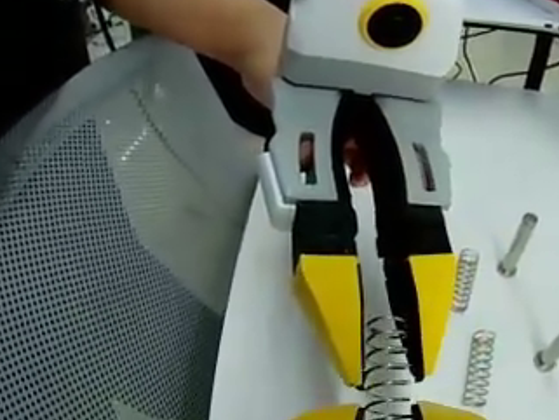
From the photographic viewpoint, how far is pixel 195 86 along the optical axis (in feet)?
1.062

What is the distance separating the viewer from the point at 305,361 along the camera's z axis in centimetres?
21.7

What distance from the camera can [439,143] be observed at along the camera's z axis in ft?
0.506

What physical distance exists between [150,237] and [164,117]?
9.9 cm

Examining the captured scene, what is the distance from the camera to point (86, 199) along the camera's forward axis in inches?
8.58

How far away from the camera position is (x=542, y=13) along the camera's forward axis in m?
0.379

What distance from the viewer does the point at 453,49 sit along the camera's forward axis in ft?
0.432

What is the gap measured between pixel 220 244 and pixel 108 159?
120 mm

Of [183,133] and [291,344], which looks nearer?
[291,344]

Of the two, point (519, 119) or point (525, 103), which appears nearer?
point (519, 119)

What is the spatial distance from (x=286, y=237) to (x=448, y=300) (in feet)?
0.613

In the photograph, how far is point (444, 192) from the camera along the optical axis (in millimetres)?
144

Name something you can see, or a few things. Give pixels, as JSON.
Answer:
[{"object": "mesh chair", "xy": [65, 358]}]

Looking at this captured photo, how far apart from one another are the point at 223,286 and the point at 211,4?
0.212m

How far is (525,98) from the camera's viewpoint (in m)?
0.489

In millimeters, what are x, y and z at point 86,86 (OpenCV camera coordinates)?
(-143, -88, 228)

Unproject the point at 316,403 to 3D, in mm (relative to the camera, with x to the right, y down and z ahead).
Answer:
(17, 113, 195)

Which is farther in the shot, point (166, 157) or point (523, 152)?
point (523, 152)
